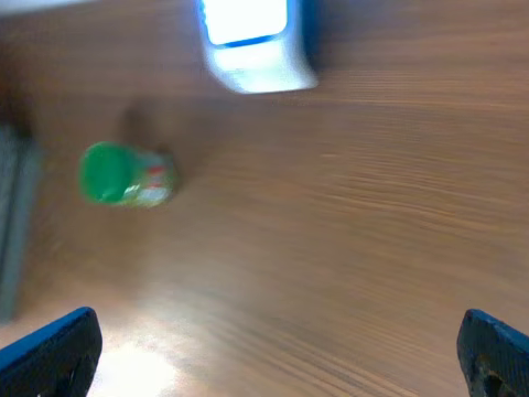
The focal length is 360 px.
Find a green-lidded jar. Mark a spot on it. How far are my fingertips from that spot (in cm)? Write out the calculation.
Where the fingertips would meet: pixel (274, 329), depth ~ 9.5 cm
Green-lidded jar: pixel (128, 176), depth ~ 38.5 cm
Ahead = object depth - fingertip depth = 38.5 - 9.5 = 29.0 cm
Right of the fingertips ~ -15.9 cm
Down from the fingertips ~ -5.7 cm
Straight-line distance = sqrt(ahead**2 + right**2 + down**2) = sqrt(29.0**2 + (-15.9)**2 + (-5.7)**2) = 33.6 cm
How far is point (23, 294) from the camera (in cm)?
59.8
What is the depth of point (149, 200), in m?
0.432
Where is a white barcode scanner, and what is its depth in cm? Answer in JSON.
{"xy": [252, 29], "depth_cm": 32.9}
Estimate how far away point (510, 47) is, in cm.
28.4
